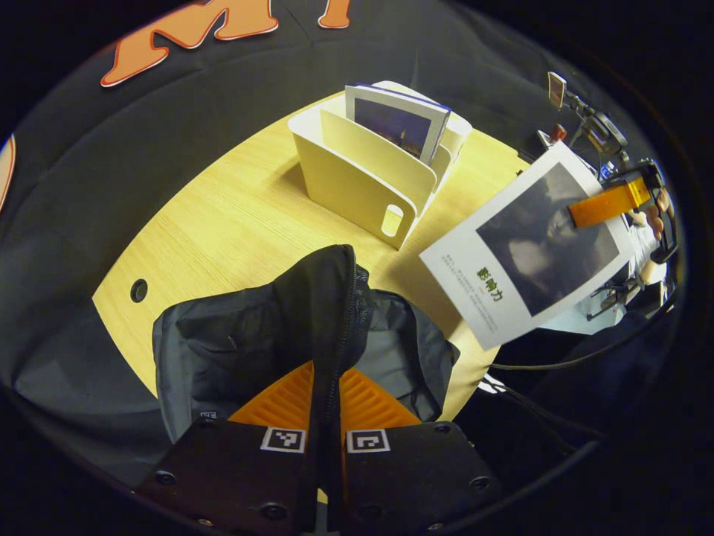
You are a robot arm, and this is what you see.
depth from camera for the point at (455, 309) About 37.1 centimeters
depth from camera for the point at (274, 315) About 30.8 centimeters
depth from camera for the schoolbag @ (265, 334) About 29.6 centimeters
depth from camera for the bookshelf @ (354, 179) About 30.4 centimeters
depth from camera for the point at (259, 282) About 36.6 centimeters
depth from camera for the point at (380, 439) About 6.2 centimeters
